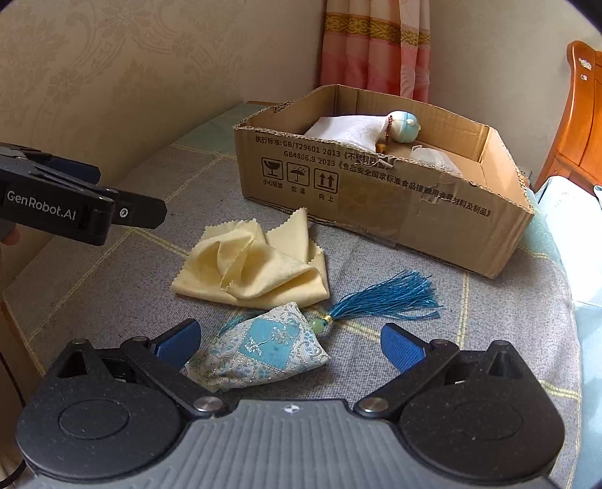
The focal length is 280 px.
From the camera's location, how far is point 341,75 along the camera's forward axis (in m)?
0.70

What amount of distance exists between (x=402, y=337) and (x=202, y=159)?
0.32 m

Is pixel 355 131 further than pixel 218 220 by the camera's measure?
Yes

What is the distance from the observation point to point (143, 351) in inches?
3.27

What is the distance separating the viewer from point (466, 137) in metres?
0.32

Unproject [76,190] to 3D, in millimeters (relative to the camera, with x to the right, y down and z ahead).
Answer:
(-93, -29, 92)

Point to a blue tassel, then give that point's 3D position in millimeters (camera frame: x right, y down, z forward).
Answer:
(388, 297), at (68, 28, 191)

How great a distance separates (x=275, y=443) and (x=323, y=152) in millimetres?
188

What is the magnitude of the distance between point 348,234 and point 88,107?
34.0 centimetres

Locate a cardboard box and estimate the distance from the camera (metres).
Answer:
(376, 203), 0.205 metres

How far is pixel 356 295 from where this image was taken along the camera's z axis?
0.19 m

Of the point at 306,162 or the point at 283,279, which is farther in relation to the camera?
the point at 306,162

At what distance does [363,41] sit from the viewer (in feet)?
1.99

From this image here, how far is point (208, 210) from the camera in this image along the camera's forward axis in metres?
0.26

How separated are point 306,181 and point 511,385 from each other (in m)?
0.20

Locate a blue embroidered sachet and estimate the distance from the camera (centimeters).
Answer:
(263, 350), 14.5 centimeters

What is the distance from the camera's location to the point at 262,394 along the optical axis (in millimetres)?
147

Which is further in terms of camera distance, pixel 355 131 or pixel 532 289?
pixel 355 131

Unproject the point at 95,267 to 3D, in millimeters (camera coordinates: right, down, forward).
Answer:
(-180, 8, 211)

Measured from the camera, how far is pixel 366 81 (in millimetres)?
691

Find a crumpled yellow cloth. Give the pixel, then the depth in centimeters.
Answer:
[256, 263], 19.0 centimeters
